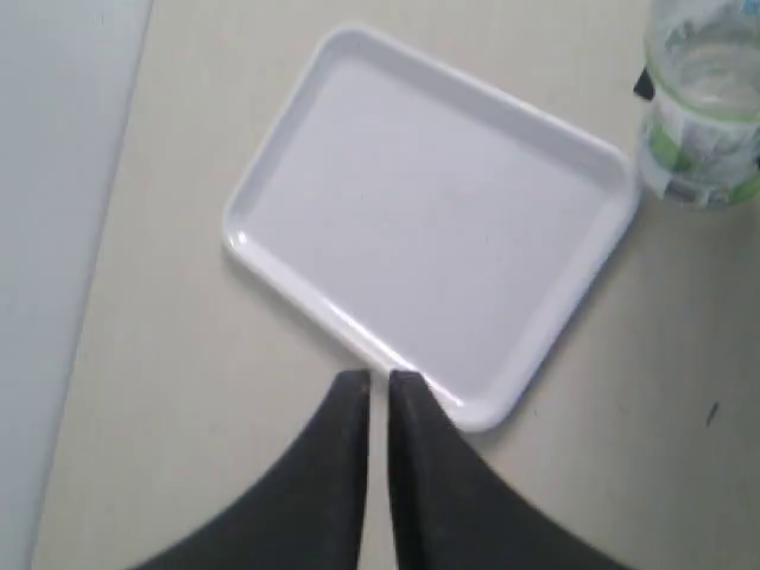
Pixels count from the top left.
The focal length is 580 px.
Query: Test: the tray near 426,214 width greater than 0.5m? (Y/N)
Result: N.
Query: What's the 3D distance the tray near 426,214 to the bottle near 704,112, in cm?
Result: About 19.6cm.
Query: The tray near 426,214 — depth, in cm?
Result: About 40.4cm.
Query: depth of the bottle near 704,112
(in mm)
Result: About 235mm.
